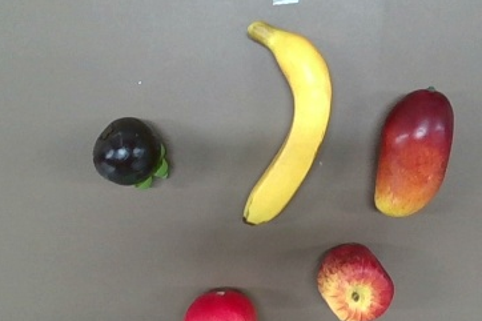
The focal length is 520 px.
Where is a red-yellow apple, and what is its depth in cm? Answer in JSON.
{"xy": [353, 281], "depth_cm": 47.2}
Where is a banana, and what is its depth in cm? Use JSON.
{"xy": [300, 59], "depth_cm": 45.5}
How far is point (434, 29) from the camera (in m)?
0.475
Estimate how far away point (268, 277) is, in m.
0.539
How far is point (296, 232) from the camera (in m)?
0.526
